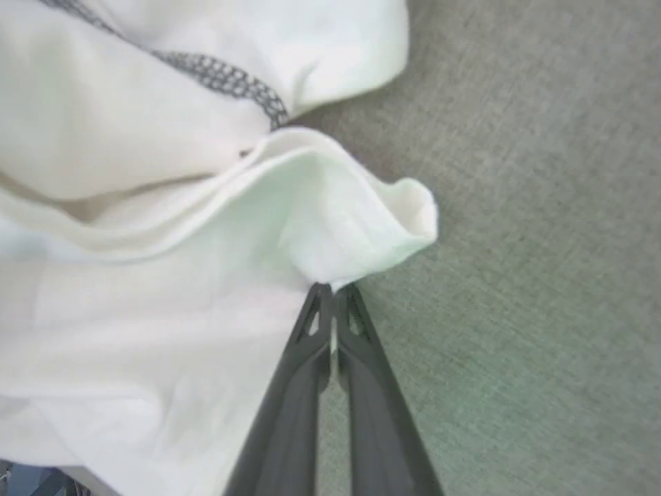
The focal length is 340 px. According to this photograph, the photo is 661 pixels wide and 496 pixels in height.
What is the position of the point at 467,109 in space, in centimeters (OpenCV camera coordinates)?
(3.5, -3.6, 9.0)

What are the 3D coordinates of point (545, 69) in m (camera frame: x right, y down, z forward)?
(0.054, -0.045, 0.086)

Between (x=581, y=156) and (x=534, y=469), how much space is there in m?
0.094

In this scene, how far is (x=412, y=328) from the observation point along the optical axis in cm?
9.9

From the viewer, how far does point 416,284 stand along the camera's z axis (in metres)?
0.097

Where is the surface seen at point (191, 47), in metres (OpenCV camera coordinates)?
(-0.036, -0.052, 0.092)

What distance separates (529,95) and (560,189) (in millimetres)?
25

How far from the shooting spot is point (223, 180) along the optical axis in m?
0.089

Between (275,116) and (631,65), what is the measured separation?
0.089 meters

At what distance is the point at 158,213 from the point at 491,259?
9.1cm

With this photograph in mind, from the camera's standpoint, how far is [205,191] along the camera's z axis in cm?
9.0

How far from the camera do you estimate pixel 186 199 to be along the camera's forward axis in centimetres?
9.2

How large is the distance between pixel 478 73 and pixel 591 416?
102 millimetres

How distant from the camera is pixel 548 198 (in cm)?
8.8

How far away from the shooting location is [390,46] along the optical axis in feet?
0.276

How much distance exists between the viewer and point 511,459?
10.0cm

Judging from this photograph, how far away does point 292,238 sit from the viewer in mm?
97

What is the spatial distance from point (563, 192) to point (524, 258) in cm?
1.9
